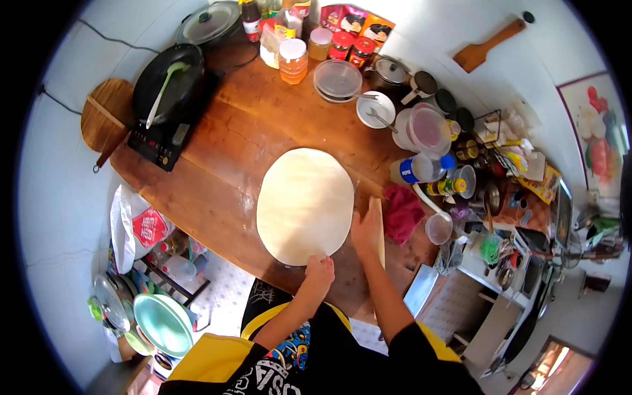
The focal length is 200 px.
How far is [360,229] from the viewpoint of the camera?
50.8 cm

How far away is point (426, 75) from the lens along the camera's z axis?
48.8 cm

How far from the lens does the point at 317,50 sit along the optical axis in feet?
1.80

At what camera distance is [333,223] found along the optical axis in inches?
23.49

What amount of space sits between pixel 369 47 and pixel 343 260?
668mm

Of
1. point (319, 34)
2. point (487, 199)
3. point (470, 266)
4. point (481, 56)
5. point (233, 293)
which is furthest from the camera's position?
point (233, 293)

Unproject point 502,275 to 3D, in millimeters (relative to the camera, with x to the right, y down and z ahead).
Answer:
(934, 395, 728)

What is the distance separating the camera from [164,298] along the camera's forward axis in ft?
1.99

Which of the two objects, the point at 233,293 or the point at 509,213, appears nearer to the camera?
the point at 509,213

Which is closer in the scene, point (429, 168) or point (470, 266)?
point (429, 168)

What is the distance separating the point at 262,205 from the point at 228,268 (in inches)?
35.50

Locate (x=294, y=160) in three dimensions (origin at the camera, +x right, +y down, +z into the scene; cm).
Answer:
(-9.7, -11.9, 57.3)

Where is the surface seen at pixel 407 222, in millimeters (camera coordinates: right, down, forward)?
(257, 68, 624)

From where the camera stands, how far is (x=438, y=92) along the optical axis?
20.11 inches

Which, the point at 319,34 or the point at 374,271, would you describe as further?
the point at 319,34

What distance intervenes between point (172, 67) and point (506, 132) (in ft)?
3.64

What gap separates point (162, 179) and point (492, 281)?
148.5 cm

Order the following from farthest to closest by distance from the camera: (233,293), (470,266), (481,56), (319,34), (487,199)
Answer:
(233,293)
(470,266)
(487,199)
(319,34)
(481,56)

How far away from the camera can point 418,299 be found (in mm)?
663

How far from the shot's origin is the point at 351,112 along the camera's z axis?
0.60m

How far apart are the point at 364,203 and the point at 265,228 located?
0.30 meters

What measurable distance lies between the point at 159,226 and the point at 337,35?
42.28 inches

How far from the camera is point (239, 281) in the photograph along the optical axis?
1.21 m
